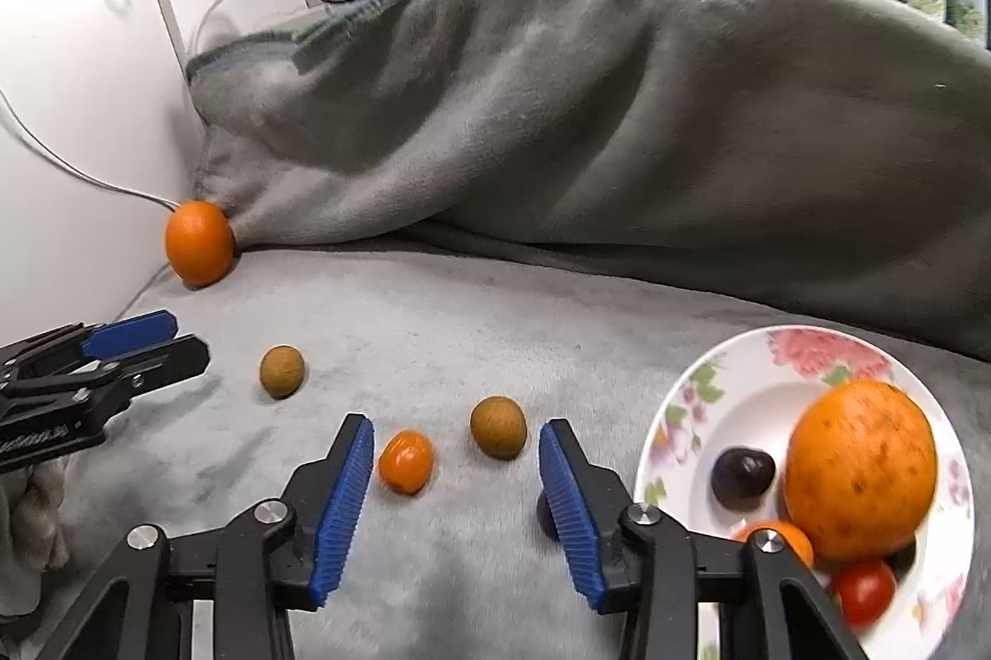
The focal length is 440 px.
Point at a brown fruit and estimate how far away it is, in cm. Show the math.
Position in the image: (499, 427)
Opposite edges: (499, 395), (499, 460)
Span in the image = 460 − 395 = 65 px
True span ≈ 2.9 cm
Depth = focal length × true span ÷ span in the image = 440 × 2.9 ÷ 65 = 19.6 cm
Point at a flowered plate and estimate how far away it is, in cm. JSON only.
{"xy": [801, 359], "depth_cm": 16.3}
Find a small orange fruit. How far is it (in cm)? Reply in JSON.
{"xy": [407, 461], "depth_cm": 18.0}
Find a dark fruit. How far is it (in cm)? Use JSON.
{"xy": [743, 475], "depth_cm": 13.5}
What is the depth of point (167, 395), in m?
0.259
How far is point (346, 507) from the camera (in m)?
0.088
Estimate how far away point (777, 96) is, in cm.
14.7
